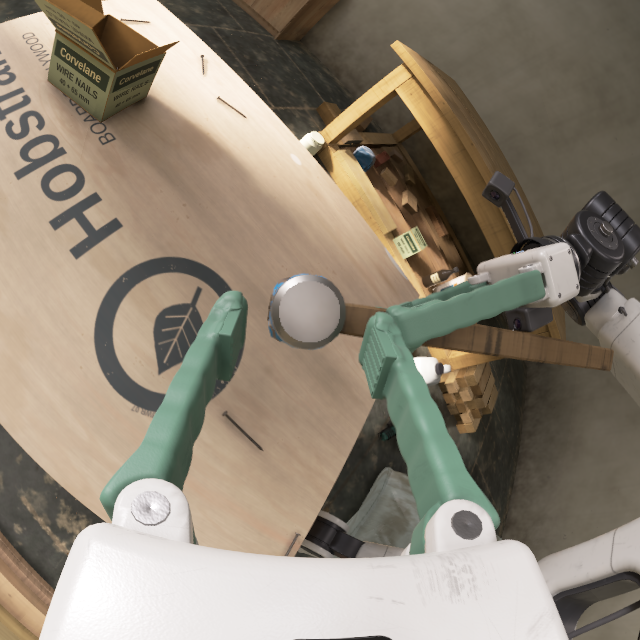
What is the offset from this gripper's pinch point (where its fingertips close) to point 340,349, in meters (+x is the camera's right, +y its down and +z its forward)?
(0.037, 0.036, 0.292)

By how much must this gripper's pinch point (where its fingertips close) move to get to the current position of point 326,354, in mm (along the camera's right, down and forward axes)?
(17, 42, 273)

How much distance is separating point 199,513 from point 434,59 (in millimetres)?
2982

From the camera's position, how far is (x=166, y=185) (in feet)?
1.163

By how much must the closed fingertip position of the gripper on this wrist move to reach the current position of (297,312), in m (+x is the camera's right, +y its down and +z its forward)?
(-0.004, -0.010, -0.004)

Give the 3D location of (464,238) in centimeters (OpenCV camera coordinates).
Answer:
(138.6, -78.2, 288.3)

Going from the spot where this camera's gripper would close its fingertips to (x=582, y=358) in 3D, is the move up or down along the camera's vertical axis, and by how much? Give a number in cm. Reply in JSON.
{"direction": "down", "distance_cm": 3.3}

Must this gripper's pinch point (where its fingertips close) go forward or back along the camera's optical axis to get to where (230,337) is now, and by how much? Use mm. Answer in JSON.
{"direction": "back", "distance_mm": 42}

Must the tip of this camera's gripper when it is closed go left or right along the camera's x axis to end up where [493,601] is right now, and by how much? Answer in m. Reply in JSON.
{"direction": "right", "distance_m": 0.040}

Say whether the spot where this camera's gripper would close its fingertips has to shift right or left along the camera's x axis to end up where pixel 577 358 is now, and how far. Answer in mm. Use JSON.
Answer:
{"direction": "right", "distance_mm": 262}

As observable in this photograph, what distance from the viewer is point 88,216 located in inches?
11.10

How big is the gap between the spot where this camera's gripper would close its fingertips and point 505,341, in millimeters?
173

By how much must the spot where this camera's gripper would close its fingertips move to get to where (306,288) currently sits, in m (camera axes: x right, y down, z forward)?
(0.001, -0.022, -0.003)

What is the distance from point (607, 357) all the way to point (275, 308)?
35.3 cm

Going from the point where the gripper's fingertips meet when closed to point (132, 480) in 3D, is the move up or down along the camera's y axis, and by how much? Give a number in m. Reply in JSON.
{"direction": "down", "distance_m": 0.034}

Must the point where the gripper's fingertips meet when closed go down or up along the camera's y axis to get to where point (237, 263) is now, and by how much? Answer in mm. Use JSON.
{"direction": "up", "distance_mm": 76}

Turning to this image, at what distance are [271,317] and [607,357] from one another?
354mm

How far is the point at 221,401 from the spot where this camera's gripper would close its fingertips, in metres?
0.203

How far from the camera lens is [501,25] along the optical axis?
1474mm

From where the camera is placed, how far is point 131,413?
269 mm
